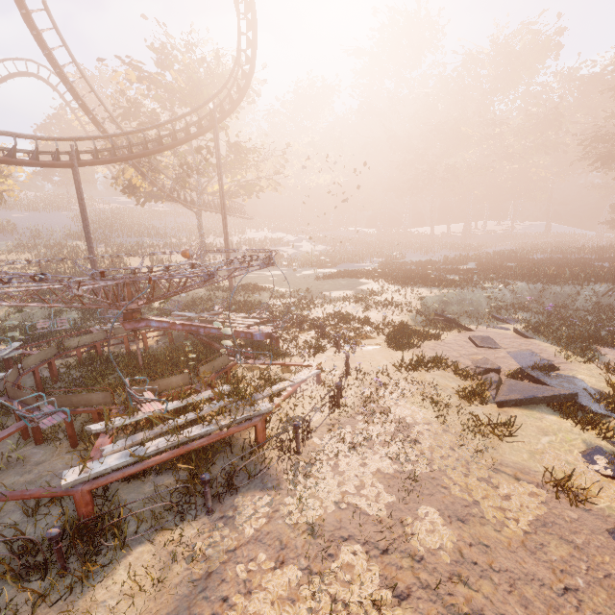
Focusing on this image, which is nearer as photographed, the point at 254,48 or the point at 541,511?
the point at 541,511

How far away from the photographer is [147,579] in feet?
13.8

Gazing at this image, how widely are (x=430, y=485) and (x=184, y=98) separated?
3076 centimetres

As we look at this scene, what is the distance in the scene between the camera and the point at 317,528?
481cm

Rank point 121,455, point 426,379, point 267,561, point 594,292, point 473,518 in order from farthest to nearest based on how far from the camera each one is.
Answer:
point 594,292 > point 426,379 > point 121,455 > point 473,518 > point 267,561

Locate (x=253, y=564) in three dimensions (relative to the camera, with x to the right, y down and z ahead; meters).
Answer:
(-0.76, 3.60, 4.30)

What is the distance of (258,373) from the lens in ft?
34.4

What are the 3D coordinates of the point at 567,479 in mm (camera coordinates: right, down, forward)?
(4831, 3206, 5715)

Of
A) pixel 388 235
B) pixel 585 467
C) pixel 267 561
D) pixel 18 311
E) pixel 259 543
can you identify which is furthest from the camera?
pixel 388 235

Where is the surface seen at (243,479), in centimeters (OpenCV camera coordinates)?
(-122, 328, 588)

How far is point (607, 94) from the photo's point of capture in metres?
54.8

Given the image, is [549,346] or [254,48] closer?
[549,346]

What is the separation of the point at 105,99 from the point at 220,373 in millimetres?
76805

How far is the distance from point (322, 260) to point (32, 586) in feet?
116

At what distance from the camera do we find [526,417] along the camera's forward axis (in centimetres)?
796

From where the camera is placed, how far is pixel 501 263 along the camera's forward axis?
28.4m

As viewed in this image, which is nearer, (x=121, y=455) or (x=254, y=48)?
(x=121, y=455)

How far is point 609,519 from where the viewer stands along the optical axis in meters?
5.12

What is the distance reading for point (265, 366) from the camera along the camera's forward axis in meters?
11.0

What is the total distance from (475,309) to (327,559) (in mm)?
16697

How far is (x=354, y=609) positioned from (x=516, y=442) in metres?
5.39

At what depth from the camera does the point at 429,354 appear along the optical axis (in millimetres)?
11492

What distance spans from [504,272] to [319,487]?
26497mm
